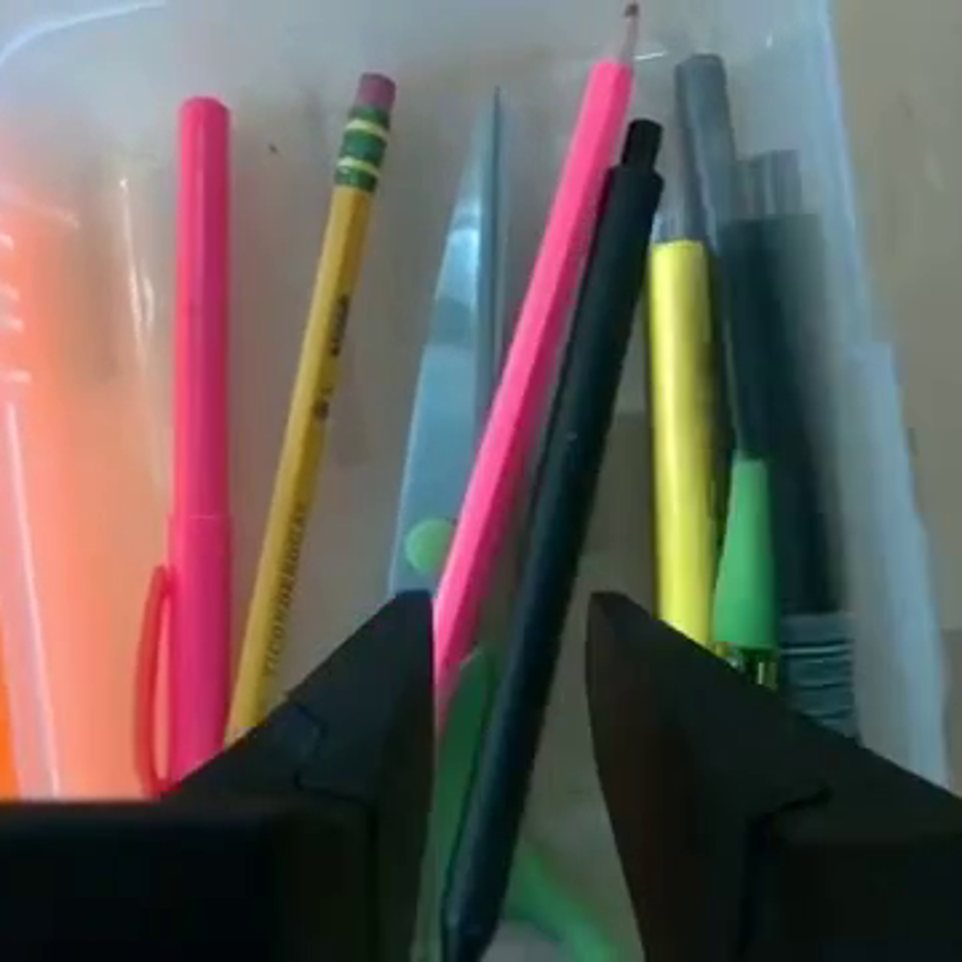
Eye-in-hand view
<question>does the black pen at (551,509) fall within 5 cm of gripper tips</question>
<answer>Yep</answer>
